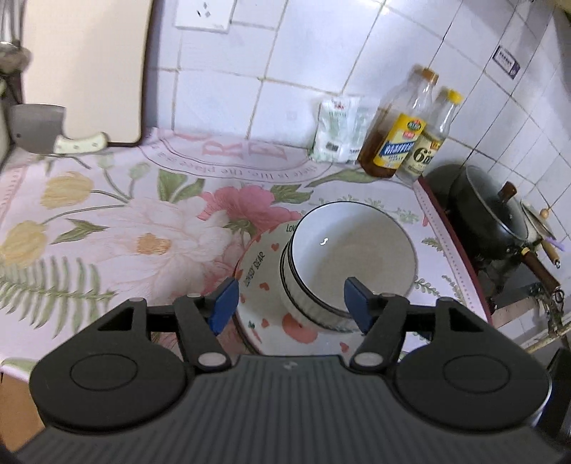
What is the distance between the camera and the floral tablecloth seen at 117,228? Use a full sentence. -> Looking through the camera, the floral tablecloth seen at 117,228 is about 30.4 cm away.
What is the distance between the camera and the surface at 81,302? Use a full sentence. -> Looking through the camera, the surface at 81,302 is about 22.9 cm away.
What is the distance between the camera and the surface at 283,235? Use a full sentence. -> Looking through the camera, the surface at 283,235 is about 32.8 cm away.
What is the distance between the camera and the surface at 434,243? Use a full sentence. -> Looking through the camera, the surface at 434,243 is about 48.0 cm away.
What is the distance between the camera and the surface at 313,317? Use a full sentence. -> Looking through the camera, the surface at 313,317 is about 21.9 cm away.
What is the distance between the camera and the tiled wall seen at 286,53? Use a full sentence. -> Looking through the camera, the tiled wall seen at 286,53 is about 38.3 cm away.
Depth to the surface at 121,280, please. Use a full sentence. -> By my estimate, the surface at 121,280 is 26.6 cm from the camera.
